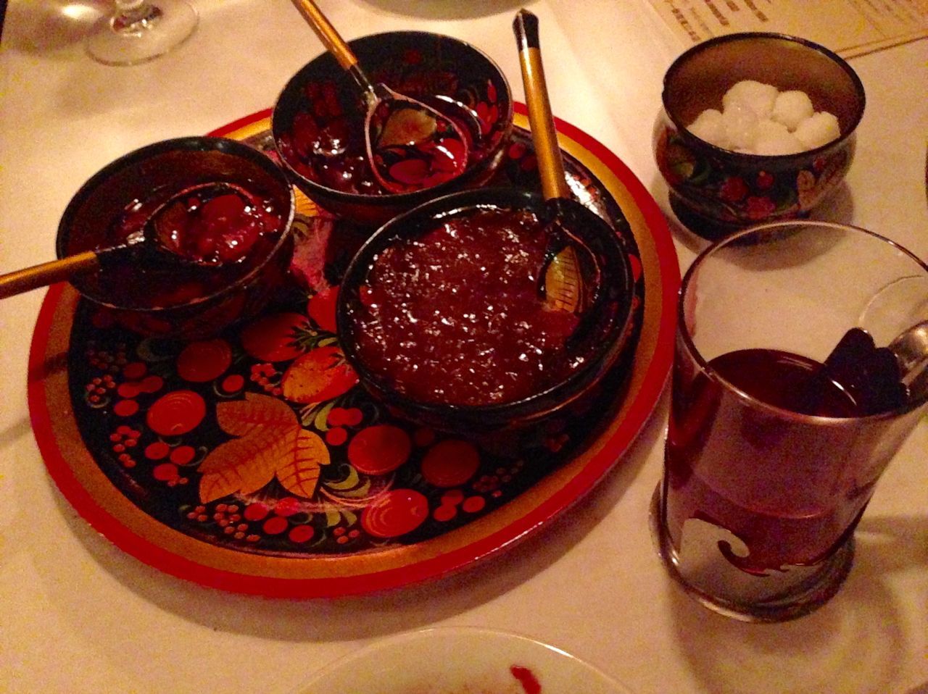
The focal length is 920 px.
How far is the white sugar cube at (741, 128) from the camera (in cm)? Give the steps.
Opposite edges: (741, 105), (741, 151)
Actual size ≈ 2.0 cm
Size in the image = 151 - 105 = 46 px
Depth = focal length * actual size / size in the image = 920 * 2.0 / 46 = 40.0 cm
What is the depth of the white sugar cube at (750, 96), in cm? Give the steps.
Opposite edges: (724, 94), (774, 106)
Actual size ≈ 2.3 cm
Size in the image = sqrt((774 - 724)^2 + (106 - 94)^2) = 51 px
Depth = focal length * actual size / size in the image = 920 * 2.3 / 51 = 41.5 cm
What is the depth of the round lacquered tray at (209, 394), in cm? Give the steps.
Opposite edges: (44, 468), (678, 280)
Actual size ≈ 24.9 cm
Size in the image = sqrt((678 - 44)^2 + (468 - 280)^2) = 661 px
Depth = focal length * actual size / size in the image = 920 * 24.9 / 661 = 34.7 cm
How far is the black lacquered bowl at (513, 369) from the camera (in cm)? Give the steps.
Opposite edges: (336, 309), (634, 309)
Actual size ≈ 11.0 cm
Size in the image = 634 - 336 = 298 px
Depth = focal length * actual size / size in the image = 920 * 11.0 / 298 = 34.0 cm
